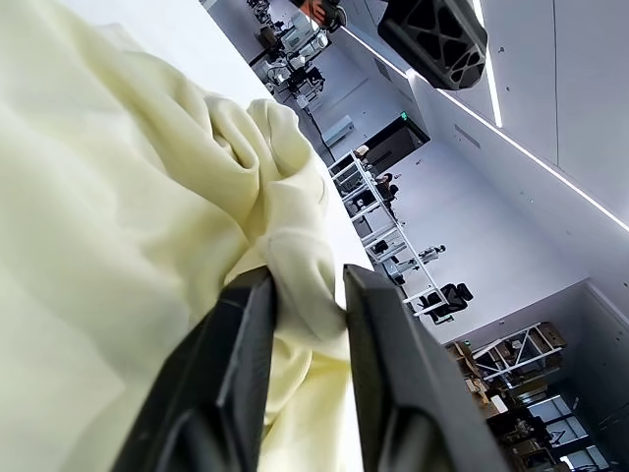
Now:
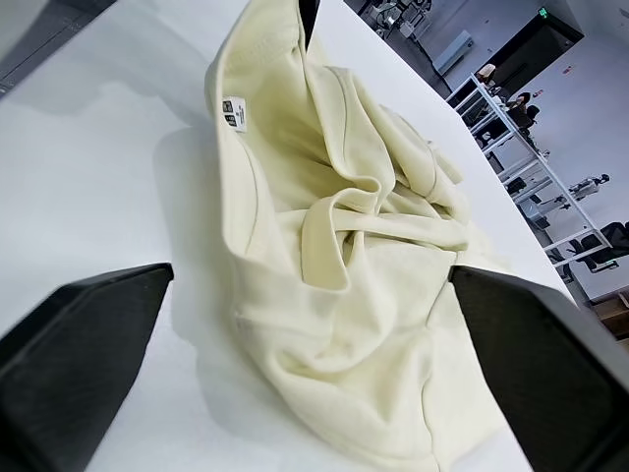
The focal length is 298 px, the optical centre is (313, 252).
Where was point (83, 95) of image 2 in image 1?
out of view
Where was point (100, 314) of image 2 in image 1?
on the gripper
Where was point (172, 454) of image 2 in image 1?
out of view
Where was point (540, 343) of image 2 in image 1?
on the gripper
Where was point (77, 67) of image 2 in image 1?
out of view
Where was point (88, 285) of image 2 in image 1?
on the gripper
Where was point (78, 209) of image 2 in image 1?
out of view
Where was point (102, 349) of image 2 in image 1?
on the gripper
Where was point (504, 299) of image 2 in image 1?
on the gripper
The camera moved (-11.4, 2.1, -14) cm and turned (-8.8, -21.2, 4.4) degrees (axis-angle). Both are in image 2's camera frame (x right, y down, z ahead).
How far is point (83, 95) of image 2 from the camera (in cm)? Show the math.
Same point in image 1: out of view, so can't triangulate
Depth ≈ 13.6 cm
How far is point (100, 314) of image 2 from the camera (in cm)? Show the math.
Same point in image 1: it moves with the camera, so can't triangulate
Depth ≈ 6.6 cm
